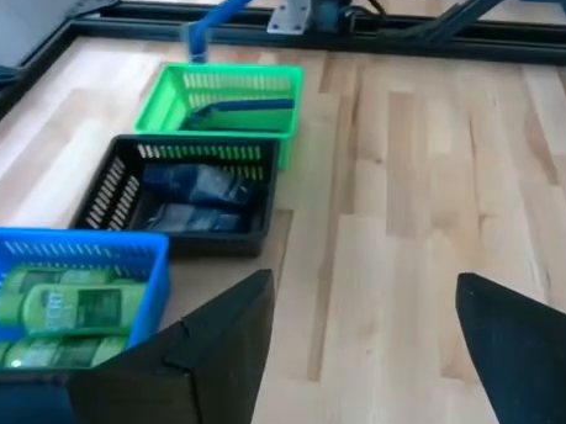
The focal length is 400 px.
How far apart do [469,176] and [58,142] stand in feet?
1.476

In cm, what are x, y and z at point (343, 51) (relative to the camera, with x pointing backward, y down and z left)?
(-55.4, -22.5, -8.5)

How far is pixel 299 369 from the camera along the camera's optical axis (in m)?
0.295

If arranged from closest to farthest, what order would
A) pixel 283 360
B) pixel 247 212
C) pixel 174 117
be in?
pixel 283 360 < pixel 247 212 < pixel 174 117

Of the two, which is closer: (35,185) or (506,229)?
(506,229)

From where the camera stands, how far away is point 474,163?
407mm

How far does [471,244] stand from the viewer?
34.5 centimetres

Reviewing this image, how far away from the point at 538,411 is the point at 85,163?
0.469 meters

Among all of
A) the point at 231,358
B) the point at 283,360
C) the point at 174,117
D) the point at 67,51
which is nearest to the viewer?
the point at 231,358

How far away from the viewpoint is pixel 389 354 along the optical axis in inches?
11.58

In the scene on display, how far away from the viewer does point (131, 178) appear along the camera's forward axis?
0.405 meters

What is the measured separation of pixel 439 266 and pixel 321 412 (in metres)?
0.156

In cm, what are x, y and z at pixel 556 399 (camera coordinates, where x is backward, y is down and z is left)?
(-6.2, 3.2, -4.6)

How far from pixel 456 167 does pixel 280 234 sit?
7.92 inches

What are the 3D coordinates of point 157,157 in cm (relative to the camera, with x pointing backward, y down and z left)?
(-40.0, -5.2, 11.9)

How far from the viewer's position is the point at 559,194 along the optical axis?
0.372 metres

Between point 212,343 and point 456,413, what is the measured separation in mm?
266

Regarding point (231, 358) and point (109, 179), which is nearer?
point (231, 358)

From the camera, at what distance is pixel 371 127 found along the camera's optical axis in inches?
17.85

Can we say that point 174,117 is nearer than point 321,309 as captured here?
No

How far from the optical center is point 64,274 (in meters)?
0.327

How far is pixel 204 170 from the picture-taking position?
1.265 ft

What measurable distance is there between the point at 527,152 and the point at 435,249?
0.177 m
